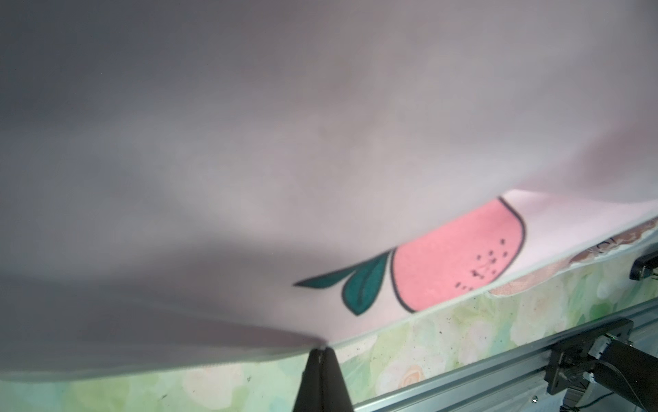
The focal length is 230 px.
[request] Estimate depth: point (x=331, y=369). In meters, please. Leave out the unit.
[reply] 0.077
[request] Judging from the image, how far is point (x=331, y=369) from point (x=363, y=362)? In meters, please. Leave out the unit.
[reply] 0.131
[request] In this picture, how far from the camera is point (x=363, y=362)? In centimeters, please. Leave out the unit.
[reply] 18.7
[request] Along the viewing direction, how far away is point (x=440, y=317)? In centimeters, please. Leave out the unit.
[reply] 21.0
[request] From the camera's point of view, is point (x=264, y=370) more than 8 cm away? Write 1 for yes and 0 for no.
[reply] 1
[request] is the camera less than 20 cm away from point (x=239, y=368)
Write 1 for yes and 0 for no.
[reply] 1
